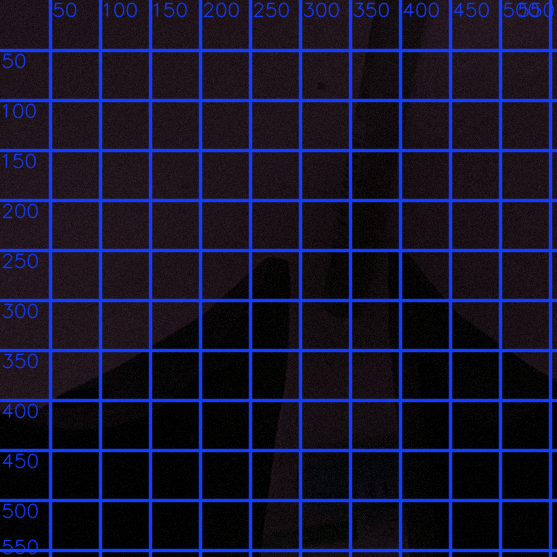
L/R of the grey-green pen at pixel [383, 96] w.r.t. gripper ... Right.
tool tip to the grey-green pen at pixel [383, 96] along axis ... 26 mm.
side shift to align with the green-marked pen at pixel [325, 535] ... 5 mm left.
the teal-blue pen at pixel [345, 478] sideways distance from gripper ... 1 mm right.
